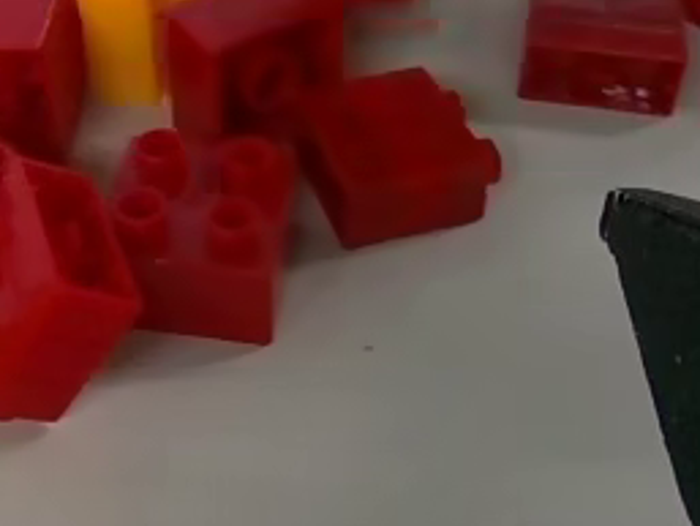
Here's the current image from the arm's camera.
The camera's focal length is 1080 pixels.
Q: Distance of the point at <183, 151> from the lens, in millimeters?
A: 184 mm
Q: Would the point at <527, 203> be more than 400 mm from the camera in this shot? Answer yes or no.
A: no
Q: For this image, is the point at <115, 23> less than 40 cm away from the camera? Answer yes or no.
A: yes
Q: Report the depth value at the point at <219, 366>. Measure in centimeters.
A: 17.8 cm
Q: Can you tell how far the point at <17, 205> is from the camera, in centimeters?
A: 16.1 cm
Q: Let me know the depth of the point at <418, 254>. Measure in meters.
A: 0.199 m
